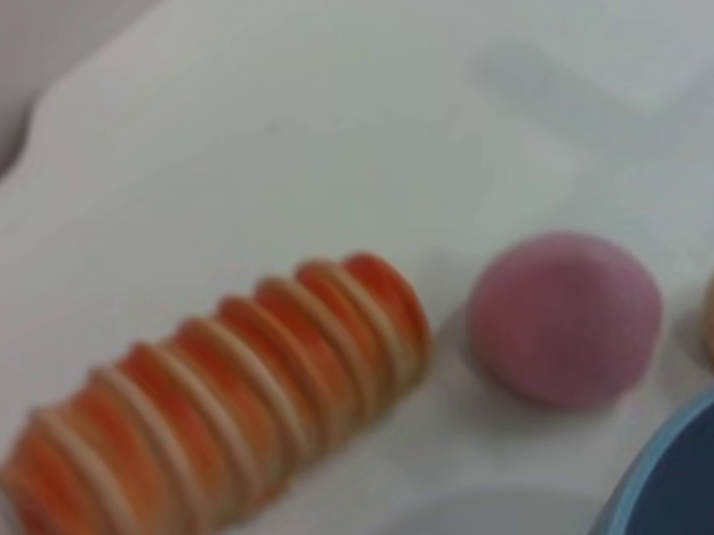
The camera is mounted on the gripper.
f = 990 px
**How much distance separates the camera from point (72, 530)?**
In camera coordinates, point (72, 530) has a depth of 10.6 in.

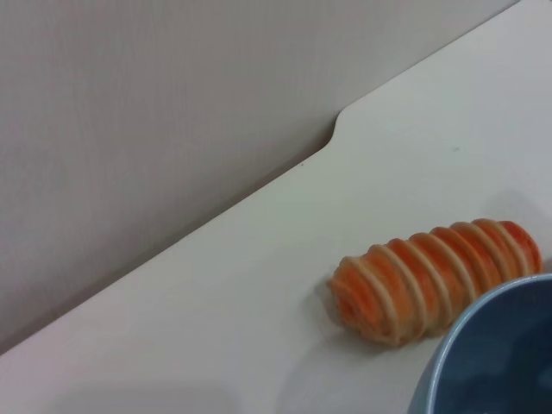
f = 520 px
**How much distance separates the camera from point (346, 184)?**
In camera coordinates, point (346, 184) has a depth of 16.8 in.

